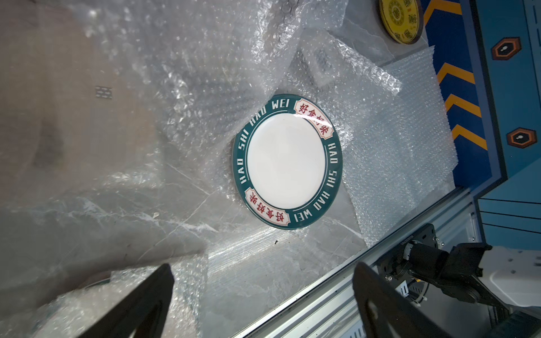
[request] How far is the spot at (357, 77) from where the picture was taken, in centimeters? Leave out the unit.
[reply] 38.2
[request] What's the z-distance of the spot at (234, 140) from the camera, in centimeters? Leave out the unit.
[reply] 28.8
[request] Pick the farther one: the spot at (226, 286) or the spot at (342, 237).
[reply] spot at (342, 237)
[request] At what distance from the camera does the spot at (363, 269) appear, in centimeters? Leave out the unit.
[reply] 9.0
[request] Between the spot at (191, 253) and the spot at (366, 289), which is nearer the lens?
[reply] spot at (366, 289)
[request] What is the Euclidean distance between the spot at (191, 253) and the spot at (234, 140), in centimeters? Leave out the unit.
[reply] 16.1
